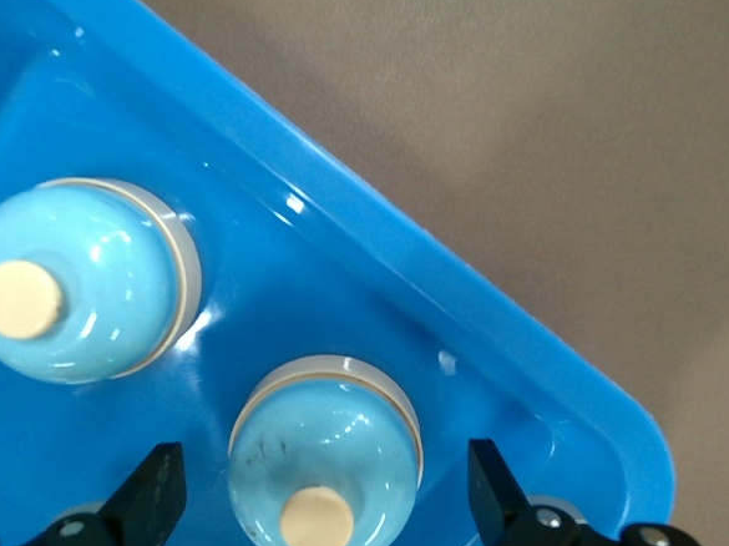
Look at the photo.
pixel (525, 343) z distance from camera	13 centimeters
pixel (343, 420) depth value	14 centimeters
pixel (91, 238)-pixel (274, 220) closer to camera	pixel (91, 238)
depth of pixel (153, 39)	12 centimeters
pixel (343, 420)–pixel (525, 343) distance	5 centimeters
pixel (246, 237) depth (from camera)	16 centimeters
depth of pixel (364, 54)	15 centimeters
